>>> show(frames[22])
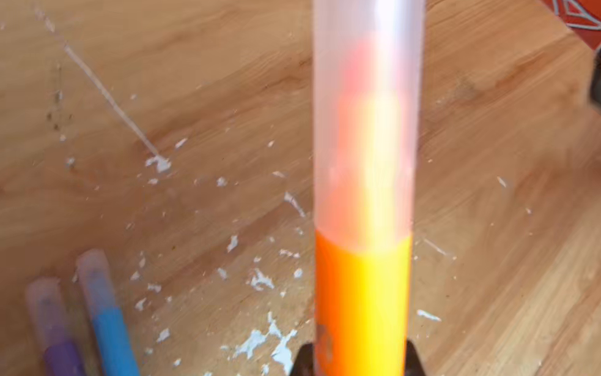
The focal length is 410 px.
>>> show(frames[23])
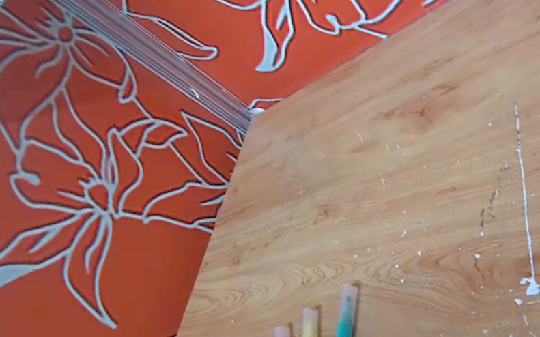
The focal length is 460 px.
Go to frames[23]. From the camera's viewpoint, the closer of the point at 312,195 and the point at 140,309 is the point at 312,195.
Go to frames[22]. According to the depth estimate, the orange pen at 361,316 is 6.2 cm from the camera.
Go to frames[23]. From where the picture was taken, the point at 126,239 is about 78.1 cm away.
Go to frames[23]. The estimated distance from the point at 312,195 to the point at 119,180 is 33.8 cm.
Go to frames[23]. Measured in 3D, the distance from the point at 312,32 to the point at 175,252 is 39.5 cm.
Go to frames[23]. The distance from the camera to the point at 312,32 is 72.8 cm.
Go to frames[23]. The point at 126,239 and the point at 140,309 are 10.2 cm apart.
